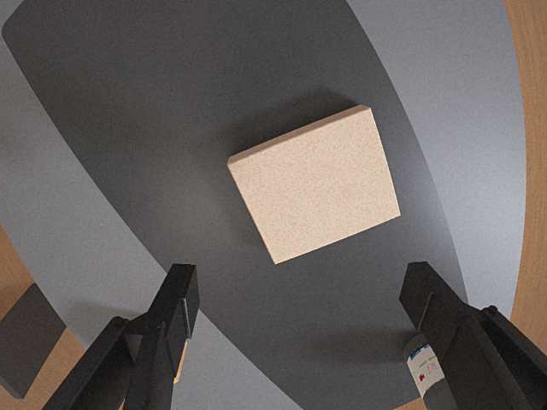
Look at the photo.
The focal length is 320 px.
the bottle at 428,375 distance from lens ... 10.9 inches
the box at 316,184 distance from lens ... 8.9 inches
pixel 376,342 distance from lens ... 12.7 inches
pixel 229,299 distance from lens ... 11.4 inches
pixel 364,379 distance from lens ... 13.8 inches
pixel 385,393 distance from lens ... 14.5 inches
